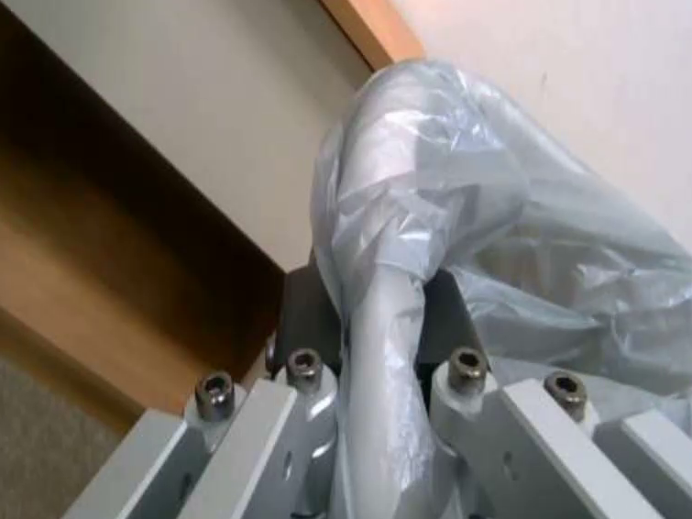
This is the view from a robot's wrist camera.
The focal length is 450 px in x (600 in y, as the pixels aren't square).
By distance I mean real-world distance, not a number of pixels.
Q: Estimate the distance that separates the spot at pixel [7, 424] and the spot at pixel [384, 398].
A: I get 47.9 centimeters.
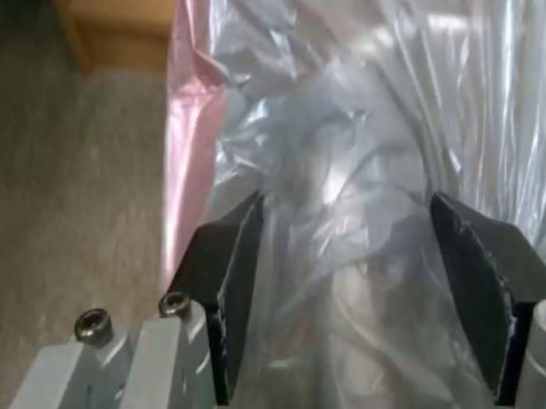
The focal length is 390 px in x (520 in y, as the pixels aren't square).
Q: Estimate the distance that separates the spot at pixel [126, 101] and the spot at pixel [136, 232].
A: I get 12.9 centimeters.
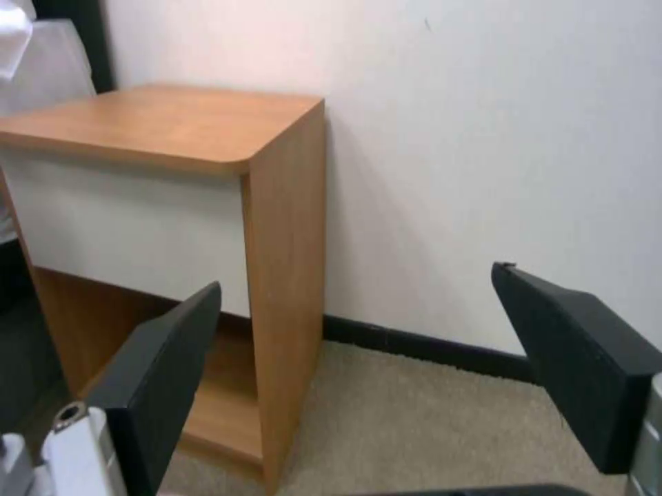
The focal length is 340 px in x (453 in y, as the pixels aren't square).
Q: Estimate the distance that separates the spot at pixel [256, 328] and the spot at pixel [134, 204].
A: I get 19.2 centimeters.
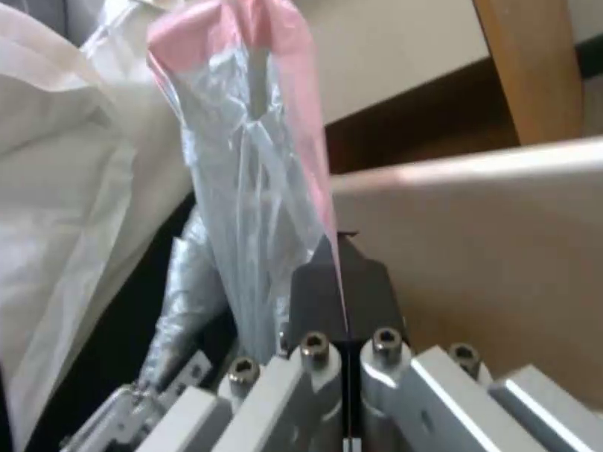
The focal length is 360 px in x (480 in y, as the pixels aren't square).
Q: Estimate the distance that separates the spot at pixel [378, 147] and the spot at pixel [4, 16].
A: I get 61.3 centimeters.
